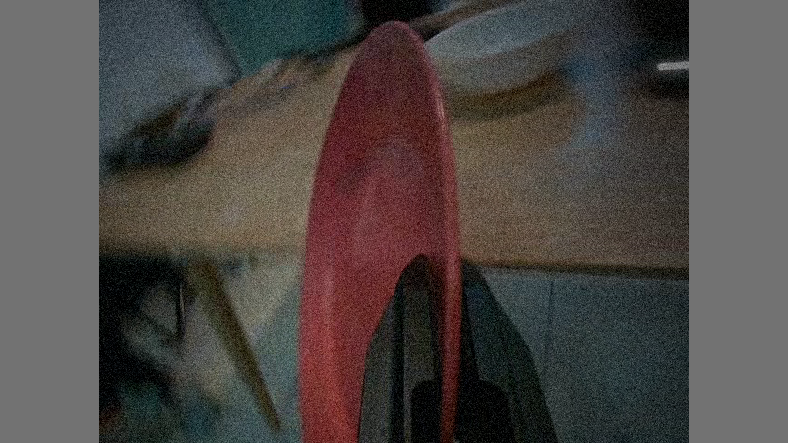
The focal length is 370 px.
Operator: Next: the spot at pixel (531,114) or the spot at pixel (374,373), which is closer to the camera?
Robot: the spot at pixel (374,373)
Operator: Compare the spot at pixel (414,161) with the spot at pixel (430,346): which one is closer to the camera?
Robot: the spot at pixel (430,346)
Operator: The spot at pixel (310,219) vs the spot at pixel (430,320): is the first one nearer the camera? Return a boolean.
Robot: false
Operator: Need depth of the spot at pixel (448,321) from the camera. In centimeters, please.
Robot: about 6.9 cm
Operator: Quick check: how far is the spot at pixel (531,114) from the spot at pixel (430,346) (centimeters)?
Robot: about 24.9 cm
